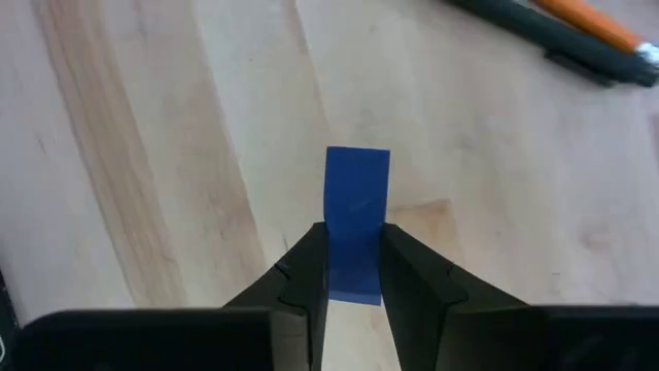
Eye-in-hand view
Give your best guess for how wide the small blue block at (x=355, y=165) is.
A. 2.8 centimeters
B. 1.6 centimeters
B.
Sanity check: how long is the small blue block at (x=355, y=165) really?
A. 2.8 centimeters
B. 4.6 centimeters
B.
depth of the small blue block at (x=355, y=165)
A. 15.6 centimeters
B. 39.8 centimeters
C. 24.9 centimeters
D. 9.7 centimeters
D.
